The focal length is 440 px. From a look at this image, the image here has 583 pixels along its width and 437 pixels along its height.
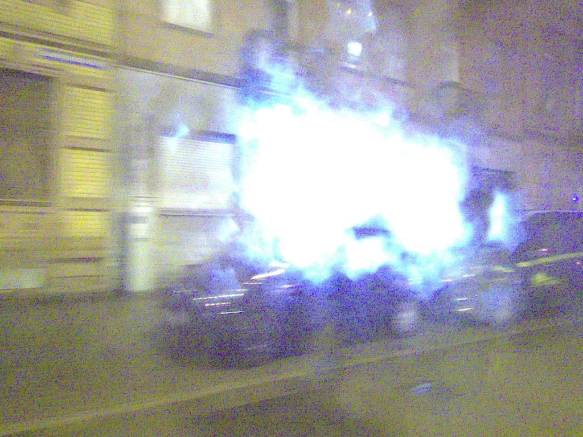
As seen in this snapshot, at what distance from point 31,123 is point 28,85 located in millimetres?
627

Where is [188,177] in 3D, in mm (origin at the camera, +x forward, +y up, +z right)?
(9083, 821, -2172)

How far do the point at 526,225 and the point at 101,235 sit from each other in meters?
7.37

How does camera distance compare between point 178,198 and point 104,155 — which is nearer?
point 104,155

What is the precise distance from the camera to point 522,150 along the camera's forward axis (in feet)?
50.4

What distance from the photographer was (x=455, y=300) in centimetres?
672

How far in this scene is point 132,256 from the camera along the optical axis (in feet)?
25.1

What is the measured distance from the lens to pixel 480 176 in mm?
14620

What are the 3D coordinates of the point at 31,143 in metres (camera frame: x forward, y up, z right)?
(7.39, 1.26, -4.54)

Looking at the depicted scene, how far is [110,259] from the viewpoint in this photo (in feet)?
26.2

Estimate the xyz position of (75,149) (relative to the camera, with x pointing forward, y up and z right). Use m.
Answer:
(7.66, 1.18, -3.88)

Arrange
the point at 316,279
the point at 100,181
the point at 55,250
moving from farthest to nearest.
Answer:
the point at 100,181 > the point at 55,250 > the point at 316,279

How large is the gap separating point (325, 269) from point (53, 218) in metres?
5.16

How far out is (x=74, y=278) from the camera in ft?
25.0

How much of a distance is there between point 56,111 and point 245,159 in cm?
378

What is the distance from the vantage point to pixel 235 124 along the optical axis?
936 centimetres

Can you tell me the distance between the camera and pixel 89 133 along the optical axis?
7.76 m

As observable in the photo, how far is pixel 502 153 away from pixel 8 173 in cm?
1396

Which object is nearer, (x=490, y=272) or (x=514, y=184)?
(x=490, y=272)

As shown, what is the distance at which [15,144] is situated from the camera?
23.8 feet

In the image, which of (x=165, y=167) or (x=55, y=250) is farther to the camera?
(x=165, y=167)

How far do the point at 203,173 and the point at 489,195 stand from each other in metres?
11.0

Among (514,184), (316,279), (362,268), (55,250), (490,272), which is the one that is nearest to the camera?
(316,279)
